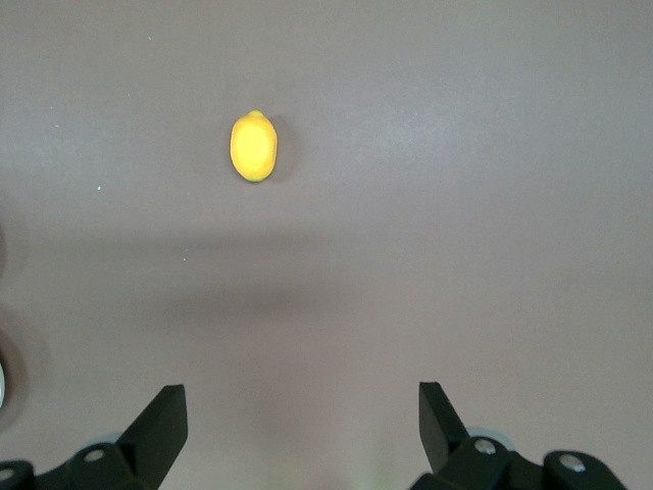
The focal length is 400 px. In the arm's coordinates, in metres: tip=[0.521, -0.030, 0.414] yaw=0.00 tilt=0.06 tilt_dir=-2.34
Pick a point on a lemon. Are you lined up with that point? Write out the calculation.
Lemon: pixel (252, 133)
Going straight down, the gripper lands at: (330, 242)
Error right in the picture ≈ -0.094 m
Error up in the picture ≈ 0.148 m
Picture right, in the arm's axes = (cos(yaw), sin(yaw)) = (cos(0.00), sin(0.00)) = (1.000, 0.000)
Picture up, in the arm's axes = (-sin(yaw), cos(yaw)) = (0.000, 1.000)
Move = error right × picture right + error up × picture up = -0.094 × (1.000, 0.000) + 0.148 × (0.000, 1.000) = (-0.094, 0.148) m
Target = tip + move = (0.521, -0.030) + (-0.094, 0.148) = (0.427, 0.118) m
Length of the move = √((-0.094)² + 0.148²) = 0.175 m
Lined up (within 0.02 m)? 0.175 ≥ 0.02, so no
